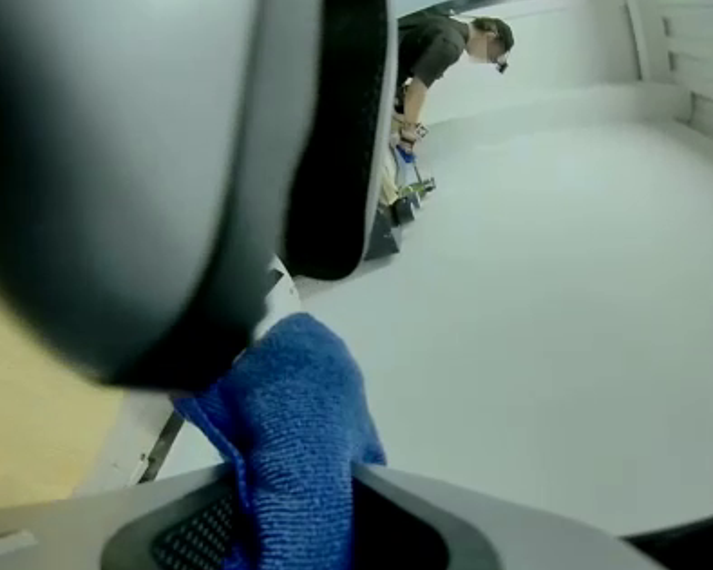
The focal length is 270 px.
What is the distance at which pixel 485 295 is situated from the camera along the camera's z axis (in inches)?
31.18

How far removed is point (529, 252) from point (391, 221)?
0.49 metres

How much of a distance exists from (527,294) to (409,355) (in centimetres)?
38.7

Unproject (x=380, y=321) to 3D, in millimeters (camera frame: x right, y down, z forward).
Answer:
(77, 110, 845)

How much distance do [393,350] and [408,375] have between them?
0.09 metres

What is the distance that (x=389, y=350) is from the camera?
75.5cm

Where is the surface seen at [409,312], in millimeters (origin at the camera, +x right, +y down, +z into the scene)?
(163, 80, 836)

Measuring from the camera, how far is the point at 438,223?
1137 millimetres

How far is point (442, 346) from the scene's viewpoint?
2.340ft

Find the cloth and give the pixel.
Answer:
(288, 513)

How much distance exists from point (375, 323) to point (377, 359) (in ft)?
0.44

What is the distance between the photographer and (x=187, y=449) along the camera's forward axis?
665 millimetres

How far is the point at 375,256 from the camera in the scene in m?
1.08

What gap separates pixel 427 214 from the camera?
3.993 ft

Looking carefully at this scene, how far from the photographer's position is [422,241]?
1.08 metres
